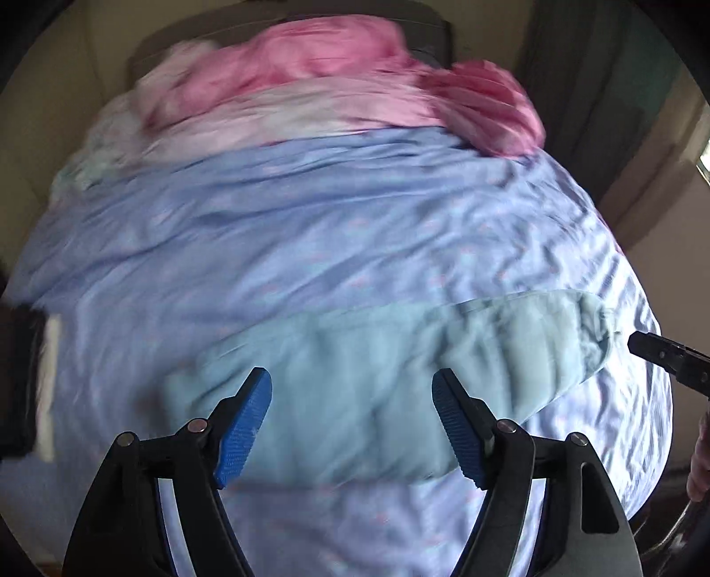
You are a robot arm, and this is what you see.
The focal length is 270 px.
Input: camera to pixel [145, 261] distance pls
Reply in plain English.
Output: Pixel [145, 261] sits about 0.316 m away.
Input: please estimate depth for the bed at [355, 239]
Reply in plain English.
Output: Its depth is about 0.342 m.
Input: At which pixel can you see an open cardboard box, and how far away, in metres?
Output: I don't see any open cardboard box in this image.
Input: For this photo, is pixel [120, 333] or pixel [305, 405] closer to the camera? Reply in plain English.
Output: Pixel [305, 405] is the nearer one.
